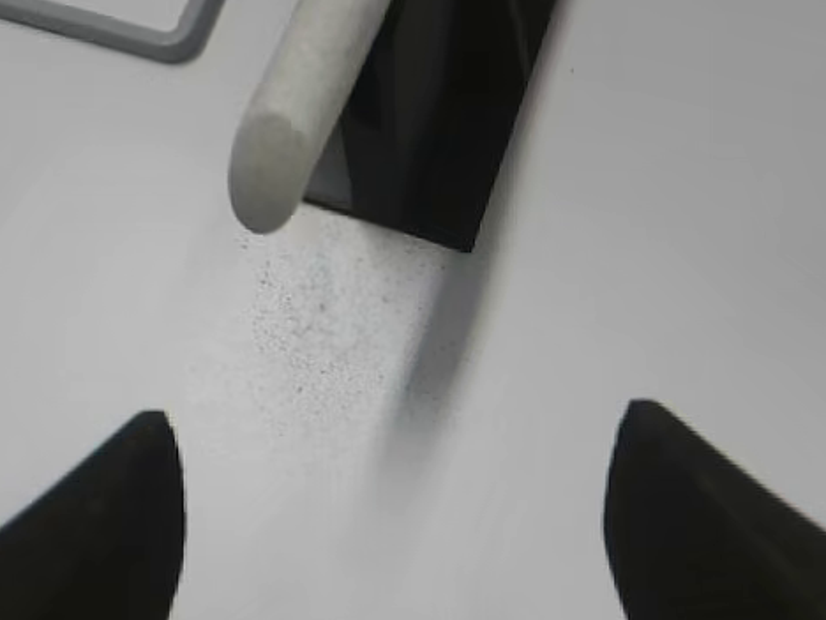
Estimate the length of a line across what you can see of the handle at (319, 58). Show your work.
True size: about 1.9 cm
Opposite edges: (280, 40), (357, 76)
Apparent size = sqrt((357 - 280)^2 + (76 - 40)^2) = 85 px
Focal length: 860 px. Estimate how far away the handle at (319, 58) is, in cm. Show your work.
Depth = focal length * true size / apparent size = 860 * 1.9 / 85 = 19.2 cm
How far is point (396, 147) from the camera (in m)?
0.281
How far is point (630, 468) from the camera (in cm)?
11.0
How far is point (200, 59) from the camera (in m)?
0.368
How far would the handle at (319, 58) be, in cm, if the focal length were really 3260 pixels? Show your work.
Depth = focal length * true size / apparent size = 3260 * 1.9 / 85 = 72.9 cm
